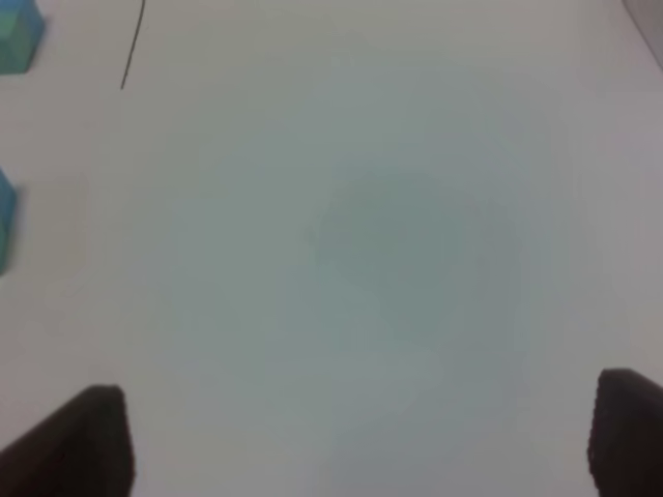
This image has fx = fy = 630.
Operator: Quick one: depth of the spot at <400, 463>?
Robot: Around 13.9 inches.
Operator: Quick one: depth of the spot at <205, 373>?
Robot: Around 15.3 inches.
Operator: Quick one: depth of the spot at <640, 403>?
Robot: Around 4.0 inches.
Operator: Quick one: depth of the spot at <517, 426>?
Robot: Around 14.5 inches.
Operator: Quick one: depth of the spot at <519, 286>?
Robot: Around 16.9 inches.
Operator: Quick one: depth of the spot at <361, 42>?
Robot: Around 23.7 inches.
